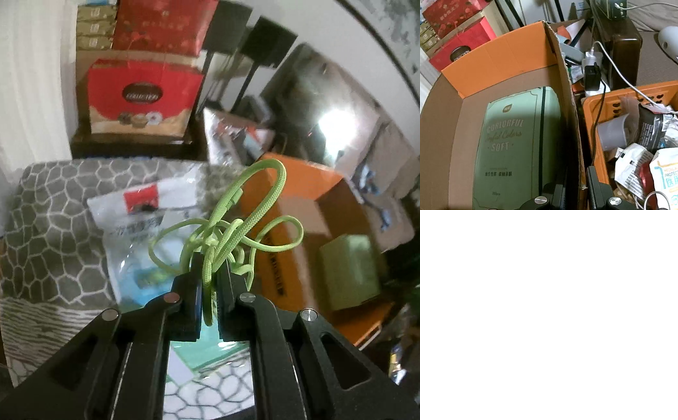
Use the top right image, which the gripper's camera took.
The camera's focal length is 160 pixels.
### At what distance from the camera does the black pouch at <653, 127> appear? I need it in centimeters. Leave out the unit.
21.5

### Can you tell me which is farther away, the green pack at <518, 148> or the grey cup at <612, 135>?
grey cup

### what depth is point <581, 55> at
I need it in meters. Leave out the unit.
0.563

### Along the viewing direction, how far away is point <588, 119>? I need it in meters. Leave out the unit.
0.286

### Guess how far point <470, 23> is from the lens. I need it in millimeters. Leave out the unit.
597

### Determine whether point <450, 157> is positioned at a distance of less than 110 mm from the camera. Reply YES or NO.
NO.

